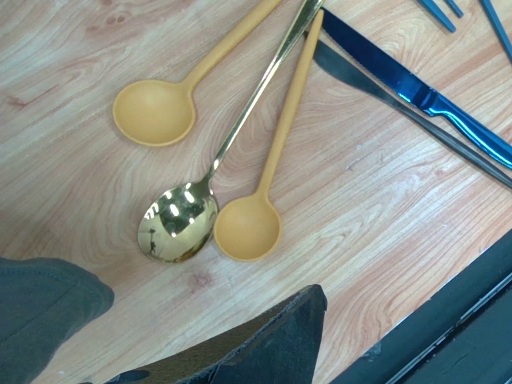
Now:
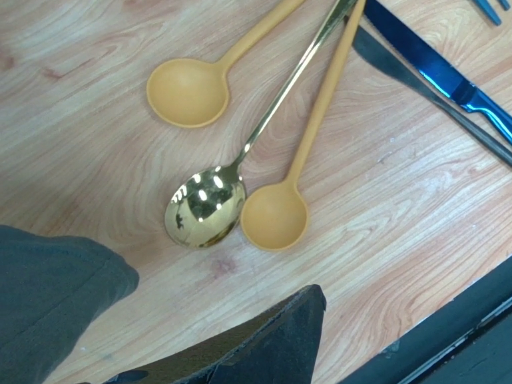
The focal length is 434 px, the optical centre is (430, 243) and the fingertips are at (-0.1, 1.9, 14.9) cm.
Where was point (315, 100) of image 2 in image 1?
[281, 113]
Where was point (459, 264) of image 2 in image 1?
[434, 263]
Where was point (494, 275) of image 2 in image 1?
[469, 272]
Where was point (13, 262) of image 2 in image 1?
out of view
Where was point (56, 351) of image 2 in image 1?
[30, 364]
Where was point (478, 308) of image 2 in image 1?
[456, 306]
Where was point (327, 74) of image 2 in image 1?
[290, 88]
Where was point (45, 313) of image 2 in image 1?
[18, 328]
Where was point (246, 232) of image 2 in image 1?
[220, 245]
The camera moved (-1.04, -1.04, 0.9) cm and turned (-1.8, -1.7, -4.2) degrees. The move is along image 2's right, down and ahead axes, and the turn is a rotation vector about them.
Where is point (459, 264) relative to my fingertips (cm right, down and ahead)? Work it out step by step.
Same point in image 1: (434, 263)
Lens distortion: small
Corrected for the turn = (434, 263) rotated by (1.8, 1.7, 4.2) degrees = (446, 250)
Parallax in y = 250 - 264 = -14 px
Pixels from centre = 250 - 243 = 7 px
Depth = (focal length * move down - pixels from centre * move ahead) / parallax = (434 * (-1.04) - 7 * 0.9) / (-14) = (-451.36 - 6.3) / (-14) = -457.66 / (-14) = 32.7 cm
Right of the camera = (x - centre x) * depth / focal length = (459 - 430) * 32.7 / 434 = 2.2 cm
Down from the camera = (y - centre y) * depth / focal length = (264 - 243) * 32.7 / 434 = 1.6 cm
Offset = (right, down, depth) - fingertips = (2.2, 1.6, 32.7) - (-0.1, 1.9, 14.9) = (2.3, -0.3, 17.8) cm
Between the fingers? no
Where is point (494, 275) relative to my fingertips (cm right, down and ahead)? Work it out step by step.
Same point in image 1: (469, 272)
Lens distortion: small
Corrected for the turn = (469, 272) rotated by (1.8, 1.7, 4.2) degrees = (480, 262)
Parallax in x = 480 - 494 = -14 px
Pixels from centre = 480 - 430 = 50 px
Depth = (focal length * move right - pixels from centre * move ahead) / parallax = (434 * (-1.04) - 50 * 0.9) / (-14) = (-451.36 - 45) / (-14) = -496.36 / (-14) = 35.5 cm
Right of the camera = (x - centre x) * depth / focal length = (494 - 430) * 35.5 / 434 = 5.2 cm
Down from the camera = (y - centre y) * depth / focal length = (275 - 243) * 35.5 / 434 = 2.6 cm
Offset = (right, down, depth) - fingertips = (5.2, 2.6, 35.5) - (-0.1, 1.9, 14.9) = (5.3, 0.7, 20.6) cm
Between the fingers? no
